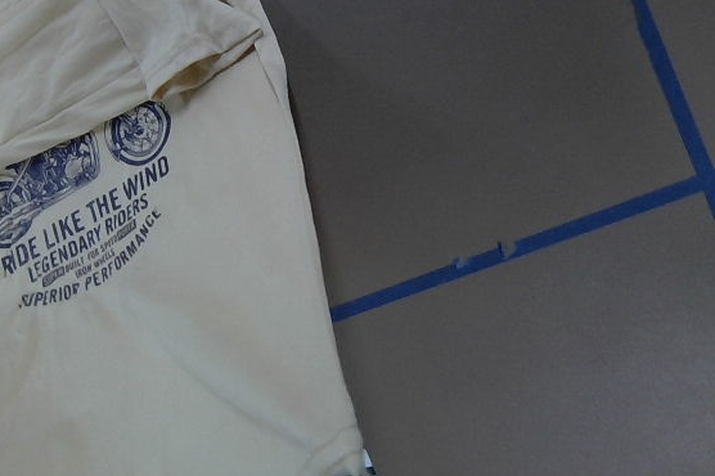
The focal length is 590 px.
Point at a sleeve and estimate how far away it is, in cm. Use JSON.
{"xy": [111, 41], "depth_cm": 42.7}
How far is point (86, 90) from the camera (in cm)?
43.3
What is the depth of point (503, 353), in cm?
38.4
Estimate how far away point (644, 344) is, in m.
0.364
